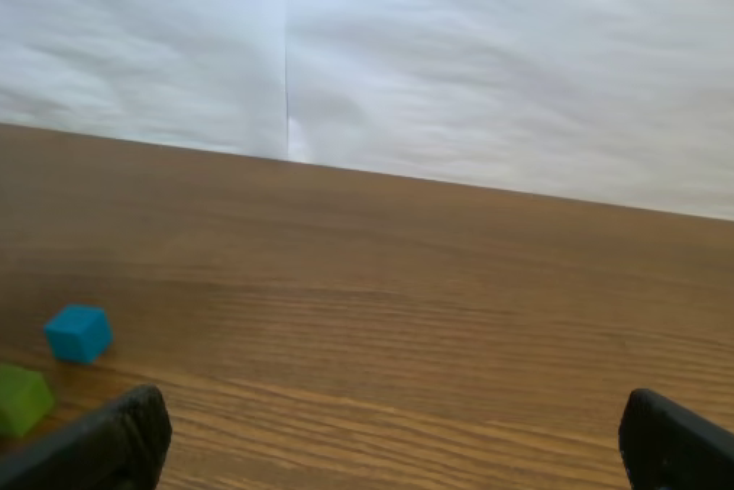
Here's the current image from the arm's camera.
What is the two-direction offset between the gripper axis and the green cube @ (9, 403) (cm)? left: 21.1 cm / down: 11.4 cm
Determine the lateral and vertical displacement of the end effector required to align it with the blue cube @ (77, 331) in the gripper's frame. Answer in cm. left: 21.2 cm / down: 11.2 cm
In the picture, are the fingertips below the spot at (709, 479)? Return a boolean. false
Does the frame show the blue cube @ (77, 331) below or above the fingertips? above
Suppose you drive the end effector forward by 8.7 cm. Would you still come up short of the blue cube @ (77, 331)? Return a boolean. true
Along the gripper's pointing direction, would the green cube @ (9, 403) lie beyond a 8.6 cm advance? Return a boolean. true
